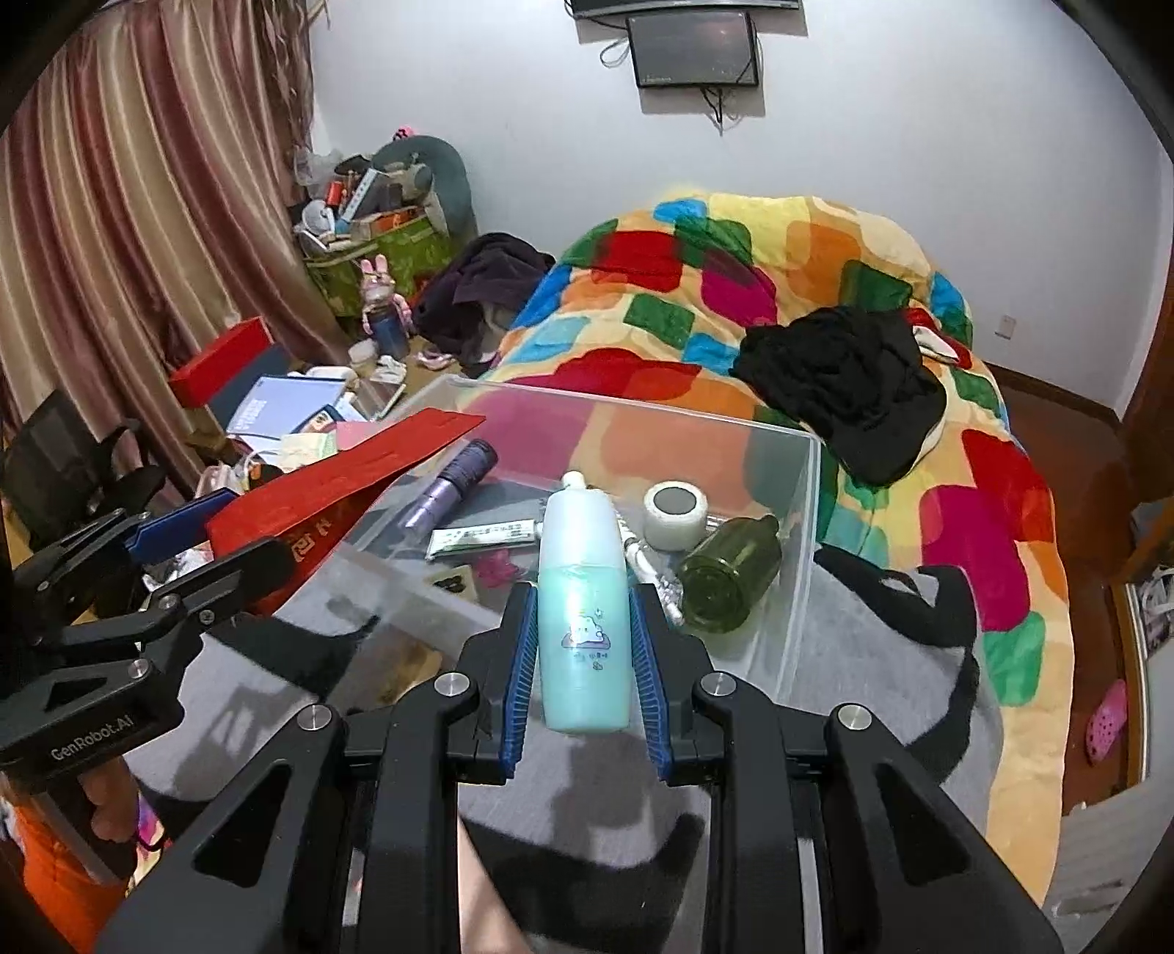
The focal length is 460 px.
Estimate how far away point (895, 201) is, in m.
1.02
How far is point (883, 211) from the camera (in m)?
1.07
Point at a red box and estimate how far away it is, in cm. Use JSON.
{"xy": [345, 488], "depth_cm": 15.1}
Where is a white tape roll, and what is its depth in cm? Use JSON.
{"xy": [676, 514], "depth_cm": 25.2}
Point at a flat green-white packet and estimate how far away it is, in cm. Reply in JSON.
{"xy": [481, 539], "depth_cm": 26.9}
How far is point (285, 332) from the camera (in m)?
1.50
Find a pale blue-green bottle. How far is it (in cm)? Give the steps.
Location: (584, 595)
Opposite edges: (539, 604), (629, 600)
Apparent span = sqrt((629 - 539)^2 + (604 - 600)^2) = 90 px
Real span ≈ 2.3 cm
Depth = focal length * real span / apparent span = 460 * 2.3 / 90 = 11.8 cm
